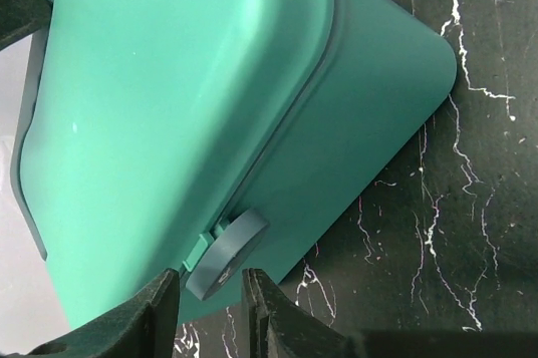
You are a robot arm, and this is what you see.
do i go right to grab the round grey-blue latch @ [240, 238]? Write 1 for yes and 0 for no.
1
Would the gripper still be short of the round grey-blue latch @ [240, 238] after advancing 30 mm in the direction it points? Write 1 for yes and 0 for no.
0
